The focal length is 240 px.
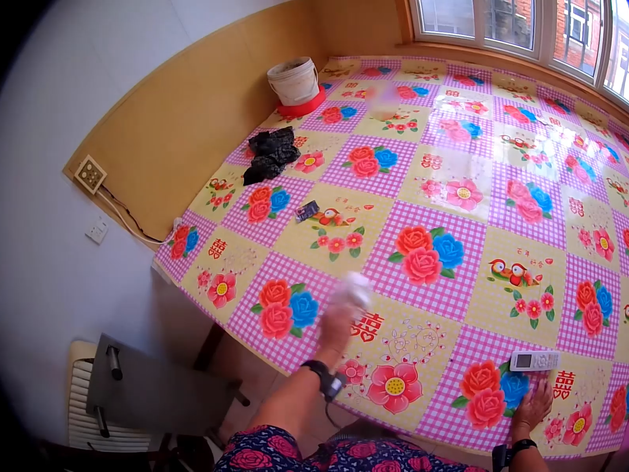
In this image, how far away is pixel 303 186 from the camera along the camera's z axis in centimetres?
91.0

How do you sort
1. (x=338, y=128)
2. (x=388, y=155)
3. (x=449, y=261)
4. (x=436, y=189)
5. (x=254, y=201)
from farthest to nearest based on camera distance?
(x=338, y=128) → (x=254, y=201) → (x=388, y=155) → (x=436, y=189) → (x=449, y=261)

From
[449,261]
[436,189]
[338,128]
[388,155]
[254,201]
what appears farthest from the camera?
[338,128]

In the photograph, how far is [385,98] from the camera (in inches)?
43.38

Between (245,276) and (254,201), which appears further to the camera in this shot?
(254,201)

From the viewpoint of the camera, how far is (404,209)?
2.344 ft

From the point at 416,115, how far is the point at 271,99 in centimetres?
85.5

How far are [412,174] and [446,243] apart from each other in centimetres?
29.7

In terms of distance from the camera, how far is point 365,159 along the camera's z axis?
0.89 m

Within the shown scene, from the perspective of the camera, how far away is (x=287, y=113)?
1292mm

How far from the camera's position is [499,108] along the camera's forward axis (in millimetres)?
820

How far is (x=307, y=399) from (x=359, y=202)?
1.974ft

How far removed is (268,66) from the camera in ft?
3.79

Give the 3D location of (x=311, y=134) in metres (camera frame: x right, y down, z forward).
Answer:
(-0.021, -0.480, 1.083)

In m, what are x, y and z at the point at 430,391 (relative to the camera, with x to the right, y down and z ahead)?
(0.260, 0.368, 0.432)

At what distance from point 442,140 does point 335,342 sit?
83.9 centimetres

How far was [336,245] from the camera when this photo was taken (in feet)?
2.39

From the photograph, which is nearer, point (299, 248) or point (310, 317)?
point (310, 317)

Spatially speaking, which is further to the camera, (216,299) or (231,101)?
(231,101)

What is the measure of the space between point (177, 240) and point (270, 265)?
22.26 inches

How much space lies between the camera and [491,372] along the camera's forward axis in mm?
393

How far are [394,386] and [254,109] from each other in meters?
1.43

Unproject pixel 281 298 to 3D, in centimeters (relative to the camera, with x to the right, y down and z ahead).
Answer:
(-10.1, 18.4, 69.7)
